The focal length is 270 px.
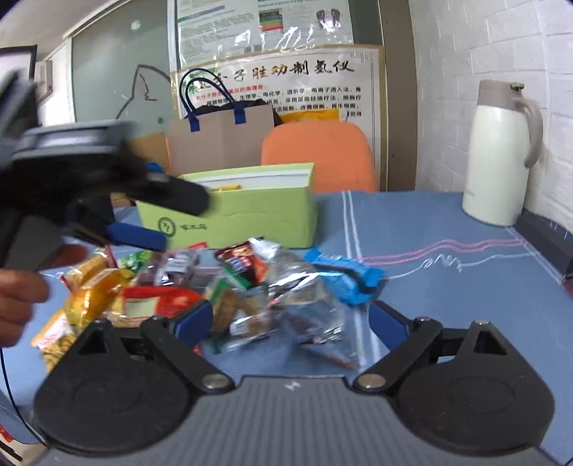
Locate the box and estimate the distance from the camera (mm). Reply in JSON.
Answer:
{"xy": [251, 222], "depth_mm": 378}

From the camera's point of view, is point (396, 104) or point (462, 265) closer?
point (462, 265)

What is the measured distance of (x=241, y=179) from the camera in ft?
1.667

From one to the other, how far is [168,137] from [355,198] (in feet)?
2.572

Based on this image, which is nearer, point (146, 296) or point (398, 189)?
point (146, 296)

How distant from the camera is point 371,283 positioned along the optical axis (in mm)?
275

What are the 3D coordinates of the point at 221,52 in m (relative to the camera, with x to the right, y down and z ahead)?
(-0.331, -0.840, 0.947)

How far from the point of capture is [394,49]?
0.854 metres

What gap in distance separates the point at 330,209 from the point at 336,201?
0.132 ft

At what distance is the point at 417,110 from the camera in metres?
0.968

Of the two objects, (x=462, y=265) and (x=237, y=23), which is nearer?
(x=462, y=265)

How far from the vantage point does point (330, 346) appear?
0.182 m

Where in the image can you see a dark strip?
(548,236)

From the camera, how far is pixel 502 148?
32.3 cm

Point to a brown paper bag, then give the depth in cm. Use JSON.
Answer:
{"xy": [222, 139], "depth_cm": 91.1}

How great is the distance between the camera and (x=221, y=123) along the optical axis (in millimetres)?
888

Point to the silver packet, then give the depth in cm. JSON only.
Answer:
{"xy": [287, 298], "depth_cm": 17.4}

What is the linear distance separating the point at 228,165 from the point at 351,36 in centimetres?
74.9

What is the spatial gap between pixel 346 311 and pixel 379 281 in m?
0.065

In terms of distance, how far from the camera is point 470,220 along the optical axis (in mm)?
408

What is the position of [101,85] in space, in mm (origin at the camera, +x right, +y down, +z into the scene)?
(-1137, -903, 1053)
